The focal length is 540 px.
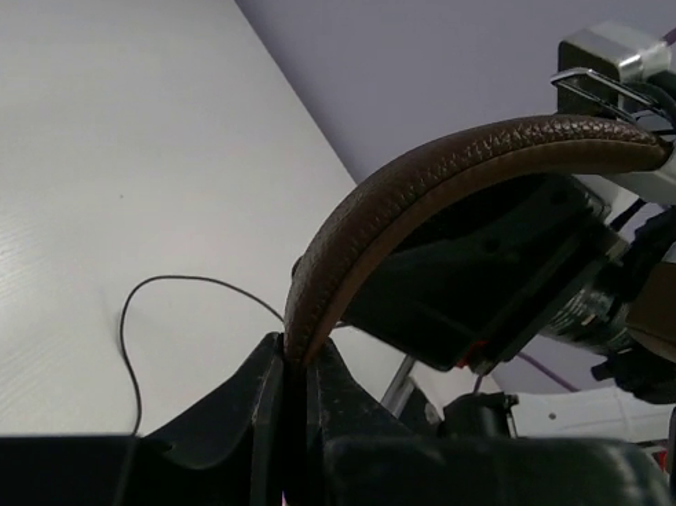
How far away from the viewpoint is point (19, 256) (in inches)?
15.24

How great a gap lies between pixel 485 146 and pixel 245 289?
1.488 feet

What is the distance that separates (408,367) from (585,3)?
1.583ft

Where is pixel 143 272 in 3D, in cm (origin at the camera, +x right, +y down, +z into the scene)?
(-16.9, 1.8, 46.3)

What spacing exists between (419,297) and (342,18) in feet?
2.048

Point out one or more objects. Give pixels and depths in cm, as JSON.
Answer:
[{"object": "headband", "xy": [426, 195], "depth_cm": 11.6}]

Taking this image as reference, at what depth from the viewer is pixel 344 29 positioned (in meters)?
0.763

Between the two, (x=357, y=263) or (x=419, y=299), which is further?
(x=419, y=299)

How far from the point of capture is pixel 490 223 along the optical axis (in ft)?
0.749

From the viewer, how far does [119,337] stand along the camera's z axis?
418 millimetres

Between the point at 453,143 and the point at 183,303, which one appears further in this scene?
the point at 183,303

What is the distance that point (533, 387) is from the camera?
852 millimetres

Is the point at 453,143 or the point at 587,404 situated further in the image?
the point at 587,404

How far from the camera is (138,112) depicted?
545 mm

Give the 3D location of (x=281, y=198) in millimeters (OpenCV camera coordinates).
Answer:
(-69, -66, 664)

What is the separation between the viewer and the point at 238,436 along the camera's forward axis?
0.075m

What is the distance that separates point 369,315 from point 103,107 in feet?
1.305

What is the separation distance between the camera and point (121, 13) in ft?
1.942
